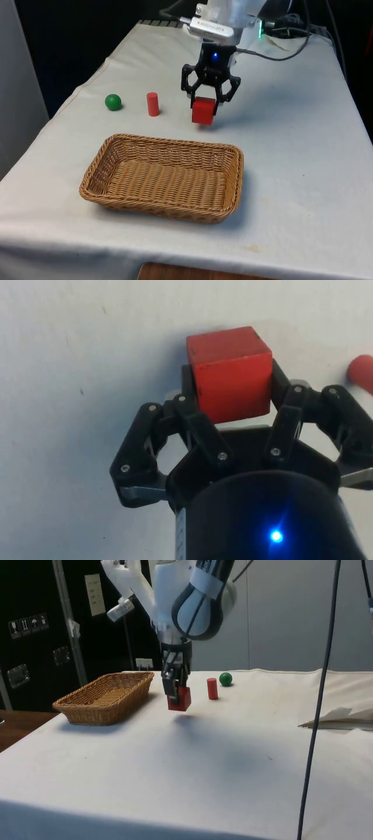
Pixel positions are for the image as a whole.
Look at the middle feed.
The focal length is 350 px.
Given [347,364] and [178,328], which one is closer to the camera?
[178,328]

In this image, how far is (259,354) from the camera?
20.3cm

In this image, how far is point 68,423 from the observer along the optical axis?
1.005ft

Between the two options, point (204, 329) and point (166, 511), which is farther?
point (166, 511)

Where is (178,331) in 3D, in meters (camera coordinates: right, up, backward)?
(-0.007, 0.074, -0.280)

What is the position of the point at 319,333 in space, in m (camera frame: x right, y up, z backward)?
(0.113, 0.079, -0.305)

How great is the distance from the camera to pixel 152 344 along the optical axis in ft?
0.923

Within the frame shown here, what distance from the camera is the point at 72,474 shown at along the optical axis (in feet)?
1.107

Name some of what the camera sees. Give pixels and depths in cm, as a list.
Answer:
- cube [230,373]: 20.7 cm

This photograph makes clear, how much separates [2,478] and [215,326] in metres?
0.233

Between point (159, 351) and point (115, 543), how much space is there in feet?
0.756

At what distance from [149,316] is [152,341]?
0.064ft

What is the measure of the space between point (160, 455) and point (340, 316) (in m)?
0.202

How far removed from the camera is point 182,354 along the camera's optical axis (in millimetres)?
291

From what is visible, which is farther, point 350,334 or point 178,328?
point 350,334

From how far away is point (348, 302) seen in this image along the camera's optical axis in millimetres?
294

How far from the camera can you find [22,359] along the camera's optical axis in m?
0.269

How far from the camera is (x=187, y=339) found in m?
0.254
